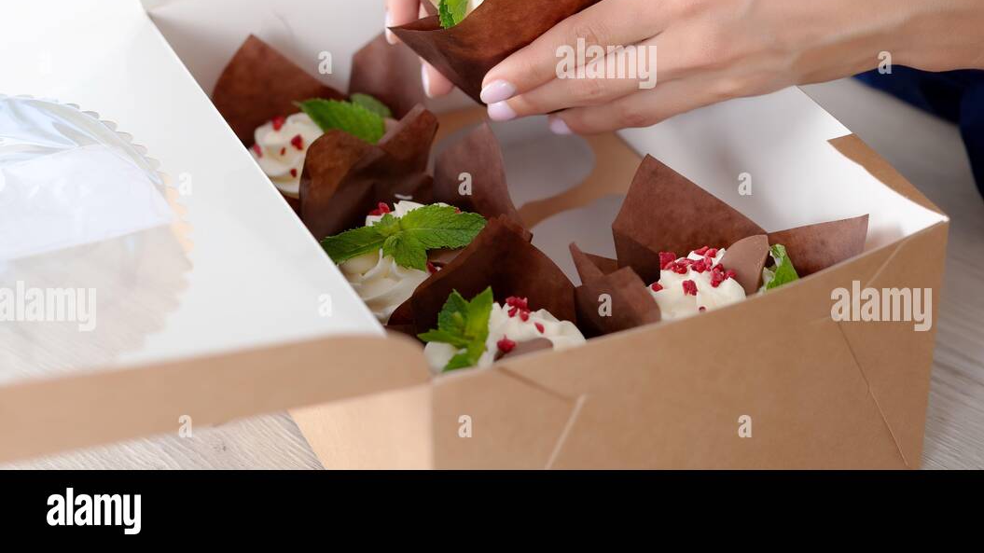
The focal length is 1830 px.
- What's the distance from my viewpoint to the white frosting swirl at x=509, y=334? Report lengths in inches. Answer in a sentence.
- The white frosting swirl at x=509, y=334 sits about 23.9 inches away.
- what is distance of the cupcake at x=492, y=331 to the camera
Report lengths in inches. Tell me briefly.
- 23.9 inches or so.
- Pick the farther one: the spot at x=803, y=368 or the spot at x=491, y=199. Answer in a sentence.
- It's the spot at x=491, y=199.
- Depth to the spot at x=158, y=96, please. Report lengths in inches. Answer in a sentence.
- I'd estimate 25.7 inches.
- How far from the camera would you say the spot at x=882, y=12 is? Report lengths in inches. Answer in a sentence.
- I'd estimate 25.9 inches.
